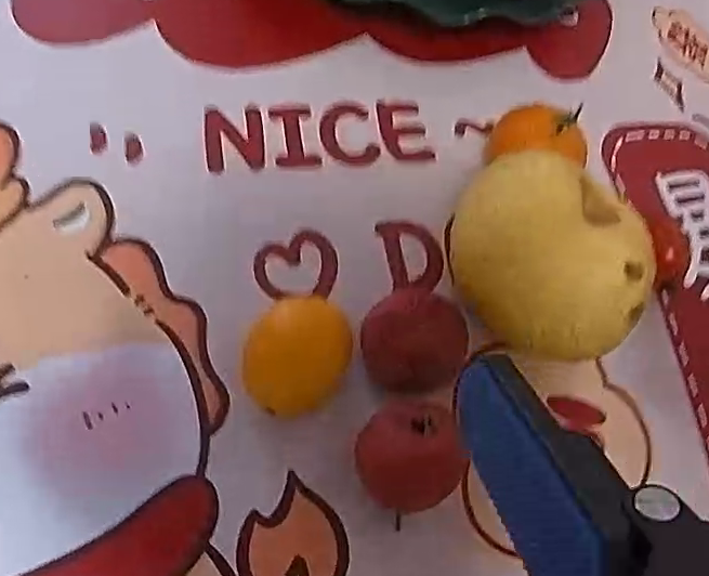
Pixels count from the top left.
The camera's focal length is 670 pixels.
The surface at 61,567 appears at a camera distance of 17.1 centimeters.
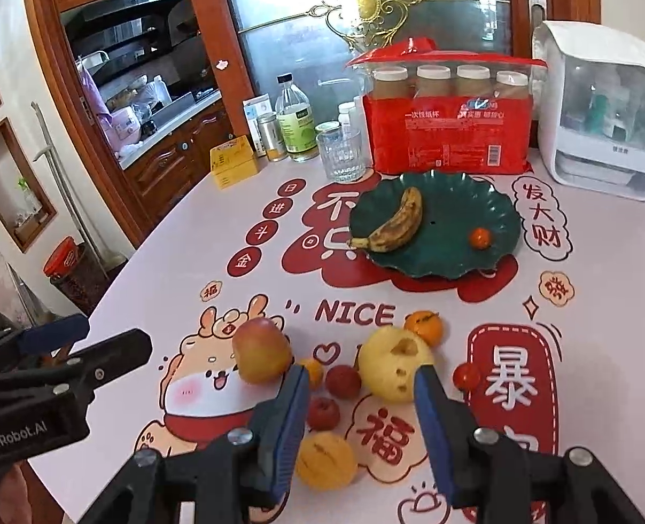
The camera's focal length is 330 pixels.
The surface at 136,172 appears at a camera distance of 129.7 centimeters.
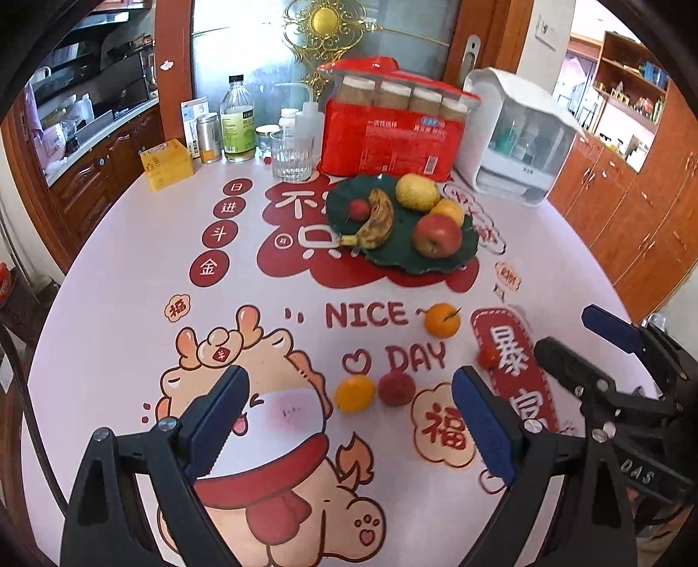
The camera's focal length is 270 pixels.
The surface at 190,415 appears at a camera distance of 7.3 centimeters.
